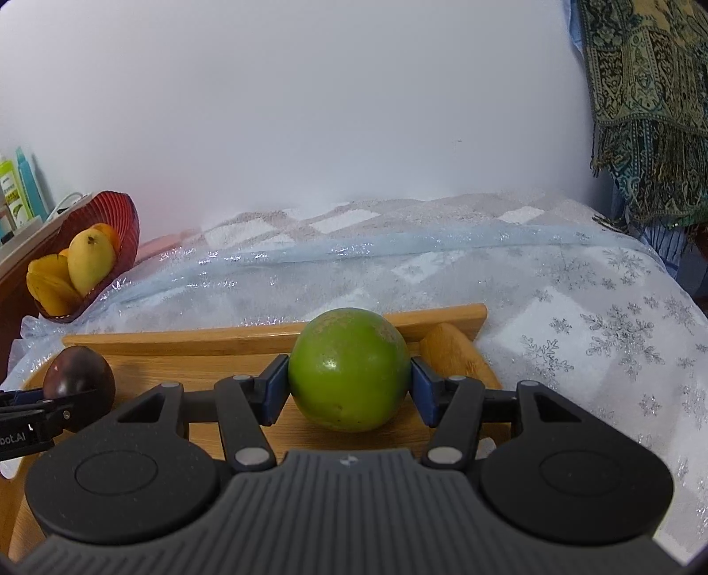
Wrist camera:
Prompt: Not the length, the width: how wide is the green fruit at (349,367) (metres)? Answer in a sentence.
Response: In reality, the green fruit at (349,367) is 0.048 m wide.

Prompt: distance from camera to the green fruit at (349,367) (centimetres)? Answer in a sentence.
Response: In camera coordinates, the green fruit at (349,367) has a depth of 11.3 cm.

